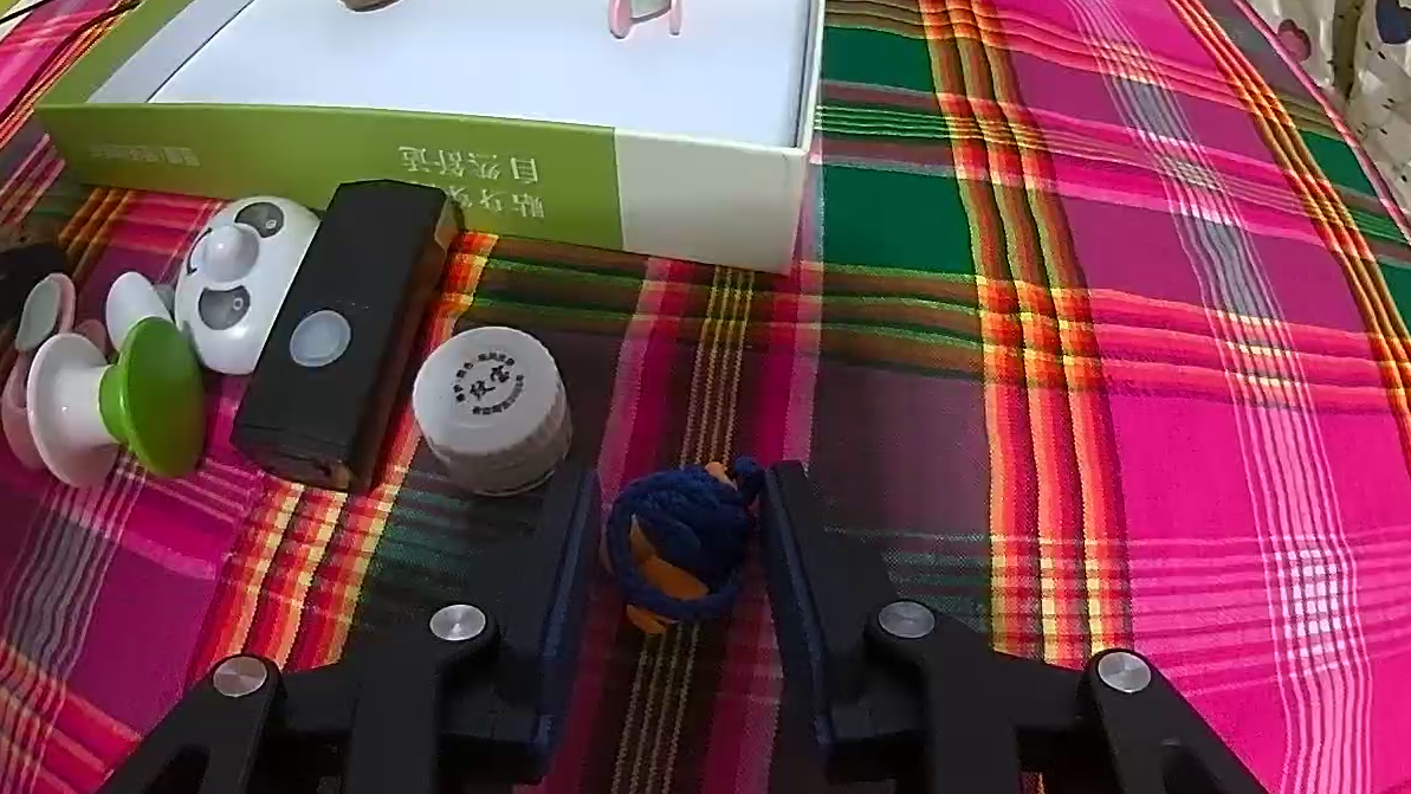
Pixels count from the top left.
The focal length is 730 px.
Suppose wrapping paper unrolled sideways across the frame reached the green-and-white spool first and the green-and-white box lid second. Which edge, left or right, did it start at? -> Left.
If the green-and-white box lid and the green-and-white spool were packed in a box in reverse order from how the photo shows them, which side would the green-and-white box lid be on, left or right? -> Left.
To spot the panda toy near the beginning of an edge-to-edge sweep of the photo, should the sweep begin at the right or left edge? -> Left.
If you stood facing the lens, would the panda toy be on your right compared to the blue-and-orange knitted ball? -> Yes.
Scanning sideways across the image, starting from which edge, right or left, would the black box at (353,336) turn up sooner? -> Left.
